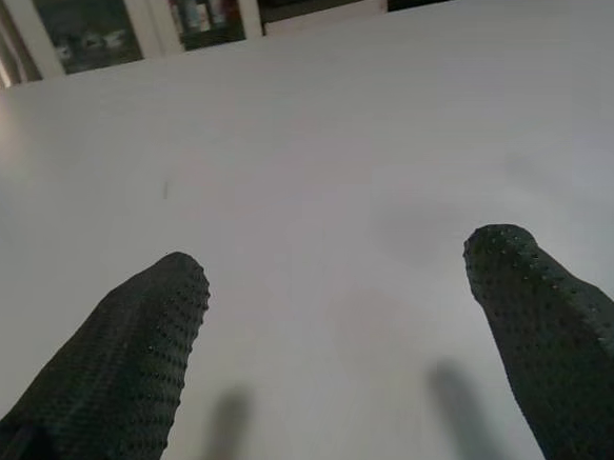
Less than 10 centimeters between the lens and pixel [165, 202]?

No.

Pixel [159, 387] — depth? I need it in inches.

2.9 inches.

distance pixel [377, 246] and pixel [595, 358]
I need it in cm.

13.8 centimeters.

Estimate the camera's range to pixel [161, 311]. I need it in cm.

7.5 centimeters.

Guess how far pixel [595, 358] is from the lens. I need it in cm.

6.2 centimeters.

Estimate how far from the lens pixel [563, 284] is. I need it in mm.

72 millimeters.

